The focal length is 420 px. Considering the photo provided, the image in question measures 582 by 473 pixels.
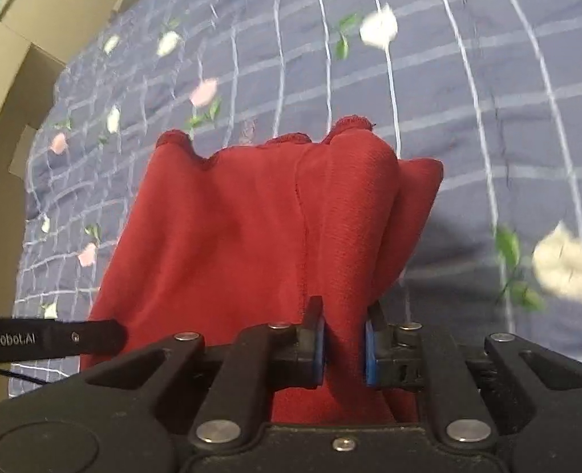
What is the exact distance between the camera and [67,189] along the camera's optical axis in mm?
758

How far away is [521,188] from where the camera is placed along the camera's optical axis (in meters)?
0.262

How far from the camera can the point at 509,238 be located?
25.8 centimetres

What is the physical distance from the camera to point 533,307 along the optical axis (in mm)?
238

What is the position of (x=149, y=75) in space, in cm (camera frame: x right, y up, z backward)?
(-24.5, 26.5, -65.7)

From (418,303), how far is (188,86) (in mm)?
453

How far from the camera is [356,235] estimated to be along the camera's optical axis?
0.134 meters

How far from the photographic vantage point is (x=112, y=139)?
0.684 metres

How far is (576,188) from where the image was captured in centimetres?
23.6

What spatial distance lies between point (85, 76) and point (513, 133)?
2.955ft

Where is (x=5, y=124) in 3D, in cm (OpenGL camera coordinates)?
(-136.4, 48.8, -163.5)

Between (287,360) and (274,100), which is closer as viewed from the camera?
(287,360)

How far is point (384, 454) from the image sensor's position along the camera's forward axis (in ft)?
0.177

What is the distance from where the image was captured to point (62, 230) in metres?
0.724

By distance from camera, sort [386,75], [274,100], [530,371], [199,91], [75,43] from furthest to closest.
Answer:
1. [75,43]
2. [199,91]
3. [274,100]
4. [386,75]
5. [530,371]

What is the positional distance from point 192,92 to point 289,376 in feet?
1.763

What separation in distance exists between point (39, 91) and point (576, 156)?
1.891 m

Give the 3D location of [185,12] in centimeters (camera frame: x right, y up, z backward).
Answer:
(-19.1, 37.7, -64.7)

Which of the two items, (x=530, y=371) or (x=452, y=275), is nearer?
(x=530, y=371)

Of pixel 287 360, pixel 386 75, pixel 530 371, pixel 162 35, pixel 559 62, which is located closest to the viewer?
pixel 530 371

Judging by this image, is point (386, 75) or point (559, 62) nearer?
point (559, 62)

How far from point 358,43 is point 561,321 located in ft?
1.058

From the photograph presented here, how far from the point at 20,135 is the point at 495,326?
2.110 meters
